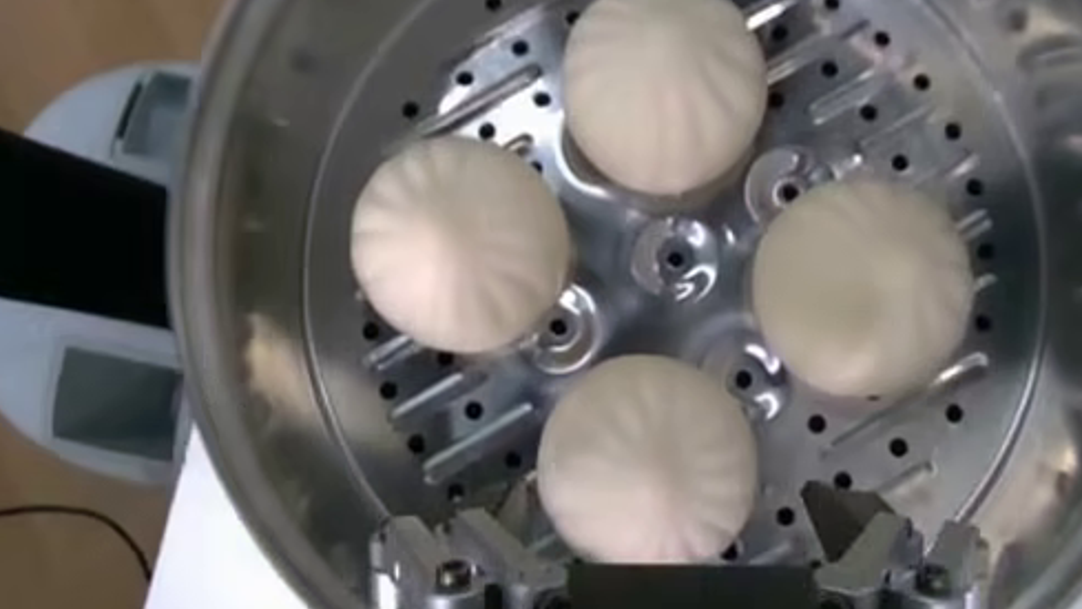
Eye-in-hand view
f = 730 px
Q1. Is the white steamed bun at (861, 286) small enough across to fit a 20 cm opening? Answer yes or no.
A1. Yes

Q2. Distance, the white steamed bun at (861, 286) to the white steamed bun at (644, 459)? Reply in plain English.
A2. Around 8.9 cm, point to point.

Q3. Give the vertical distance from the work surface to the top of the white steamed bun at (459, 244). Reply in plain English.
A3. Its top is 20.1 cm up.

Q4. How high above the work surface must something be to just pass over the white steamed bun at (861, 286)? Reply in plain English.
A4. Its top is 19.7 cm up.

